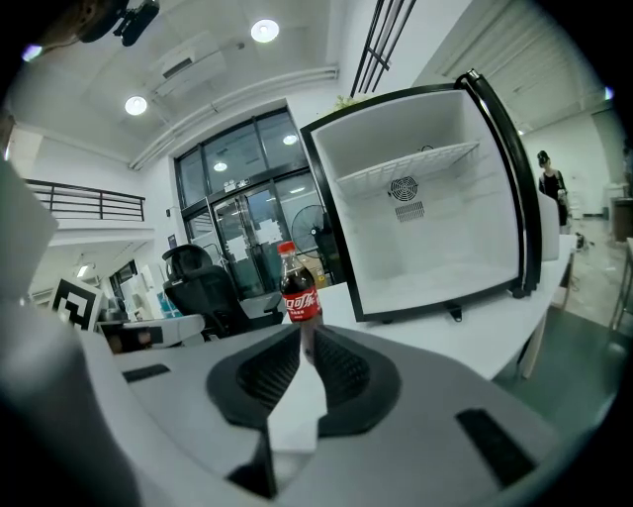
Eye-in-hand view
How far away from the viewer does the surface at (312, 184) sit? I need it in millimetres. 3202 mm
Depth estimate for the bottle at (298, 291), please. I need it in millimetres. 235 mm
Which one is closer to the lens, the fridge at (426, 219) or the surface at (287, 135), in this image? the fridge at (426, 219)
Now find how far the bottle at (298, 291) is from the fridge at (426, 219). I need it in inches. 17.5 in
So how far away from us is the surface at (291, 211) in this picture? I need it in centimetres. 327.9 cm
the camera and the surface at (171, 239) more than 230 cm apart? yep
